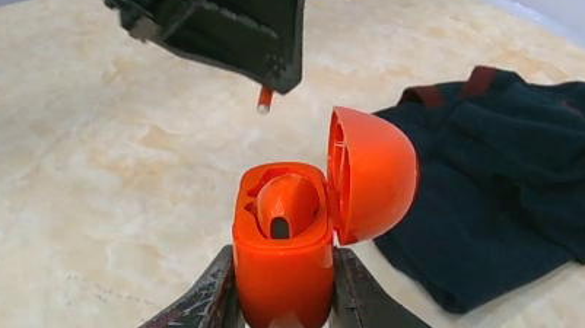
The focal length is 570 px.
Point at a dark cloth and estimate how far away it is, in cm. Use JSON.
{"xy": [534, 172], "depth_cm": 37.0}
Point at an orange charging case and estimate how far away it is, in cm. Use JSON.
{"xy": [291, 209], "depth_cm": 11.4}
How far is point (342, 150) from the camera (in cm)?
12.1
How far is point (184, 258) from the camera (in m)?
0.381
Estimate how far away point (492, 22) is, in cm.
67.1
